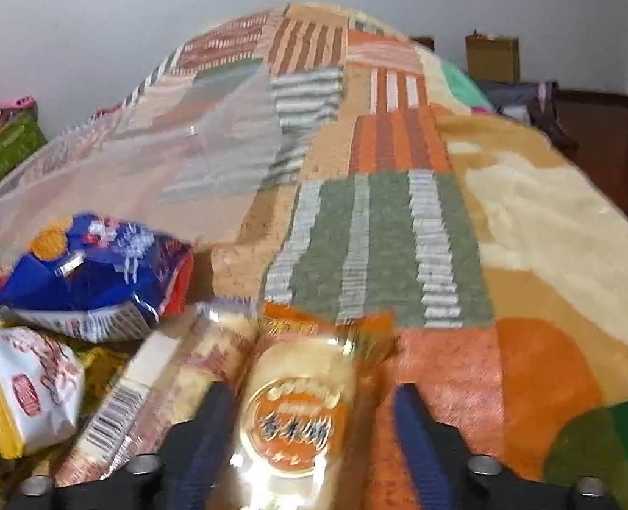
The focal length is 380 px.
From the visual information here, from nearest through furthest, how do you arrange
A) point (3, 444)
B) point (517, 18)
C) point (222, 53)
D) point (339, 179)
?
point (3, 444) → point (339, 179) → point (222, 53) → point (517, 18)

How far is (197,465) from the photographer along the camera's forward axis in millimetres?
73

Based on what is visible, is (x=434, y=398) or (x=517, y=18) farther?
(x=517, y=18)

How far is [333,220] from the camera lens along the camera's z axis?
206mm

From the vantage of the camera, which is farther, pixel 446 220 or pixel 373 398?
pixel 446 220

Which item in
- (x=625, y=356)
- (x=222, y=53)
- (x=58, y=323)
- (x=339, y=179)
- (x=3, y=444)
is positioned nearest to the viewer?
(x=3, y=444)

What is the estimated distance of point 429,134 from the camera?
269 millimetres

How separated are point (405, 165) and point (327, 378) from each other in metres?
0.170

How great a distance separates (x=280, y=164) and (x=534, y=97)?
1.318 metres

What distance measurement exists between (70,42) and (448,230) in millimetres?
1842

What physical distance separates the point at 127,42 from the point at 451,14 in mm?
1368

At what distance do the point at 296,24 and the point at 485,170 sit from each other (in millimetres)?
516

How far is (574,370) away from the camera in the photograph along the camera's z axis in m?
0.108

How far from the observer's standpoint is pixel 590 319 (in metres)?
0.124

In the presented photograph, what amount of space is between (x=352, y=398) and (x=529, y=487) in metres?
0.057

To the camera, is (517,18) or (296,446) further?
(517,18)

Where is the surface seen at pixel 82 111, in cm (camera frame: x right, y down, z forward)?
(-110.2, -73.0, 148.4)

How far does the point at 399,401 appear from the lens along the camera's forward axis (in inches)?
4.07

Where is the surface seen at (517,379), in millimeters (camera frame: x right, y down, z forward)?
(71, 41, 112)

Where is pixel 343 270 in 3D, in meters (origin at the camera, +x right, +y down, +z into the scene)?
(0.013, 0.007, 0.169)

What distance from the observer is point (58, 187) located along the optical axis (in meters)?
0.199

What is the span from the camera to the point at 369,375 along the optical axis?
11.8cm

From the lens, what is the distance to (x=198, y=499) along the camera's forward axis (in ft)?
0.222
